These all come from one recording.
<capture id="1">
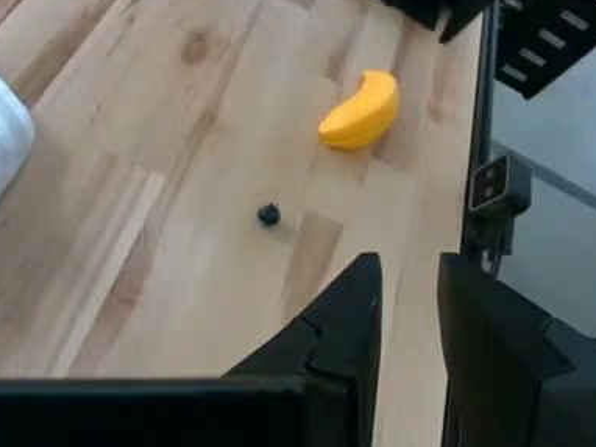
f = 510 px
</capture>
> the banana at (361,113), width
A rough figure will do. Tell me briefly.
roughly 41 millimeters
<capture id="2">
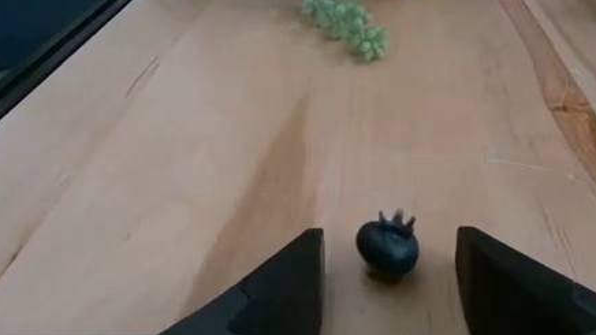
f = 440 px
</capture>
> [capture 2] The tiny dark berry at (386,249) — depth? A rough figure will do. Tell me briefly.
Around 104 millimeters.
